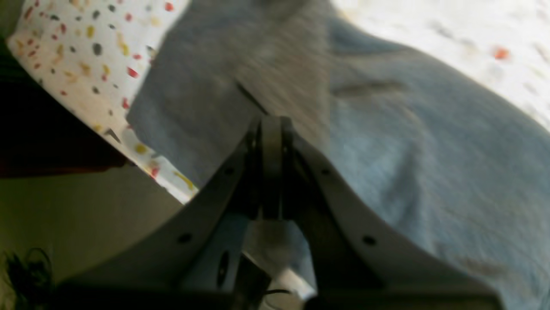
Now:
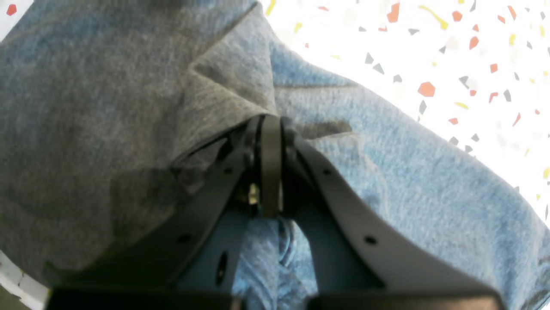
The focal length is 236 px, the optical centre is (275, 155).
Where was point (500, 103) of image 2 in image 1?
out of view
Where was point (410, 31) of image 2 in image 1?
out of view
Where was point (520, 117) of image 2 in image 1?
out of view
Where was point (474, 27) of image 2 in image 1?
out of view
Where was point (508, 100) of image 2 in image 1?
out of view
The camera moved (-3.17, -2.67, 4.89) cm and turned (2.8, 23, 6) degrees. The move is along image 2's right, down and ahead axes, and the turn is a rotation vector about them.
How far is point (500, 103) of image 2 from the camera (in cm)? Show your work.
Match in image 1: out of view, so can't triangulate
Depth ≈ 18.8 cm
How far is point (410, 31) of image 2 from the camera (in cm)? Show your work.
Match in image 1: out of view, so can't triangulate
Depth ≈ 17.3 cm
